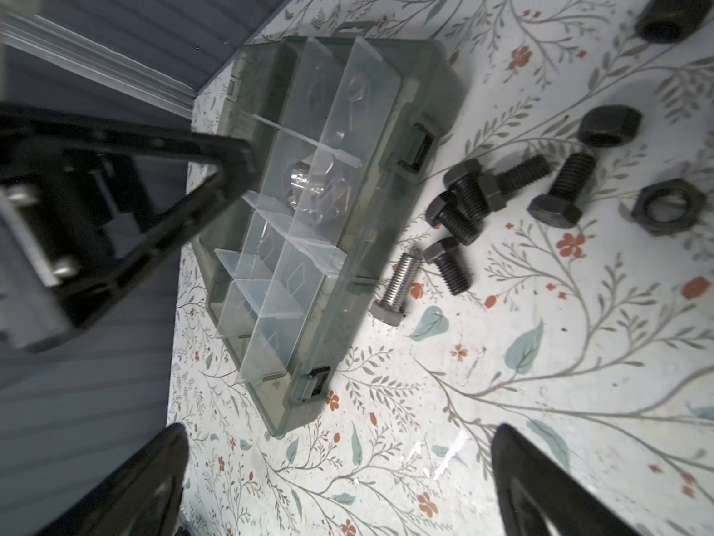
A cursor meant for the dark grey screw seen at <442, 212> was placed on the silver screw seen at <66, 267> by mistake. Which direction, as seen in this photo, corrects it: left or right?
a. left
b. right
b
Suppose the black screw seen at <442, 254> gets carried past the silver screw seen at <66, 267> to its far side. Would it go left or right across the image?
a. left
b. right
a
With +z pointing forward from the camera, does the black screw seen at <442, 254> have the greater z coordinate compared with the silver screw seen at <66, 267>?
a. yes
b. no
a
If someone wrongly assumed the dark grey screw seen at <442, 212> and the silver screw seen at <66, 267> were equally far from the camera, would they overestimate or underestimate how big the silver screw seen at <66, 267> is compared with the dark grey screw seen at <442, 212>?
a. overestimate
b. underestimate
a
